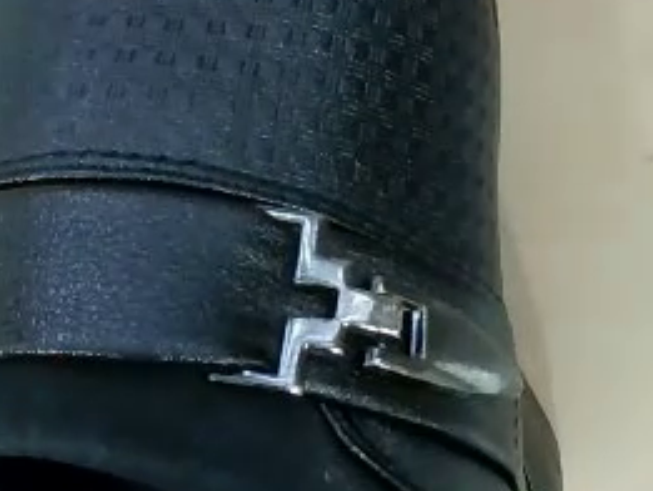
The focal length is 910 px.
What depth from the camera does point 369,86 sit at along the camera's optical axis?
111mm

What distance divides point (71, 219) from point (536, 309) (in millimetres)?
318

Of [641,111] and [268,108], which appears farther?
[641,111]

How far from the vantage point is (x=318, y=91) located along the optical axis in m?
0.107

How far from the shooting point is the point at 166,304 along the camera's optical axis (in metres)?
0.091

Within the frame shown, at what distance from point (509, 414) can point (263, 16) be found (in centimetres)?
6.0

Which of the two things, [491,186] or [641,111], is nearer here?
[491,186]

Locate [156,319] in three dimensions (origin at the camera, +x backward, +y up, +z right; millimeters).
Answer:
(-91, -7, -17)

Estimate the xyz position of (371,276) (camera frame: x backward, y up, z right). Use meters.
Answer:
(-0.103, -0.004, 0.005)

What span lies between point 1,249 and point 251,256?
2.8 cm

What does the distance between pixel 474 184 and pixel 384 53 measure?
2.3 cm

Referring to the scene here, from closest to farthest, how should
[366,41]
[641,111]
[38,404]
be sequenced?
[38,404], [366,41], [641,111]

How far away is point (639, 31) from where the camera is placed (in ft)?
1.094

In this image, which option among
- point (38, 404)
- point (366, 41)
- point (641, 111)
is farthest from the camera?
point (641, 111)

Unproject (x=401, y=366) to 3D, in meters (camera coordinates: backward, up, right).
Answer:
(-0.101, -0.014, 0.008)

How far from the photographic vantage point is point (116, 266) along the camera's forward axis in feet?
0.304

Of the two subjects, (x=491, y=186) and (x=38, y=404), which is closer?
(x=38, y=404)

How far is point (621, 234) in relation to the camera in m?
0.365

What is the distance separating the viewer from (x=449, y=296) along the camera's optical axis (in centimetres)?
11.1

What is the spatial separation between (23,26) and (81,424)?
0.051 metres

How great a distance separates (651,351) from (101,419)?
1.111ft

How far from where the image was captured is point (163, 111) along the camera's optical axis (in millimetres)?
101

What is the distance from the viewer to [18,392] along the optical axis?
8.9cm
